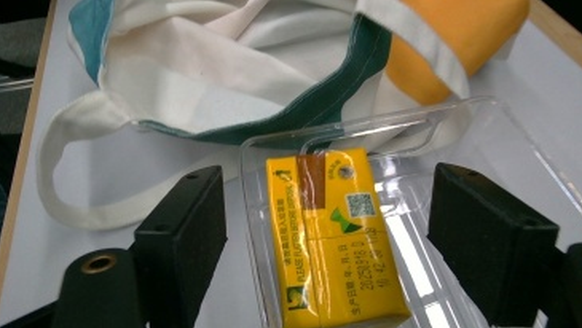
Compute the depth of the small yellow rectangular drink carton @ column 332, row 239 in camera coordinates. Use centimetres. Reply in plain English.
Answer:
In camera coordinates, the small yellow rectangular drink carton @ column 332, row 239 has a depth of 11.6 centimetres.
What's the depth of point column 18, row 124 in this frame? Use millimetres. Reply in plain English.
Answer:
From the lens, point column 18, row 124 is about 1182 millimetres away.
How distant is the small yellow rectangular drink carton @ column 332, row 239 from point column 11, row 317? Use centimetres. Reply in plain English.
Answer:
The vector from point column 11, row 317 to the small yellow rectangular drink carton @ column 332, row 239 has a length of 21.7 centimetres.
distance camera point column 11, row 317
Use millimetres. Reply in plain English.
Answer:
From the lens, point column 11, row 317 is about 212 millimetres away.
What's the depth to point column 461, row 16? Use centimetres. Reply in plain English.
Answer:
From the lens, point column 461, row 16 is about 25.1 centimetres away.
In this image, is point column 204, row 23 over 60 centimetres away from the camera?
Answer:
No.
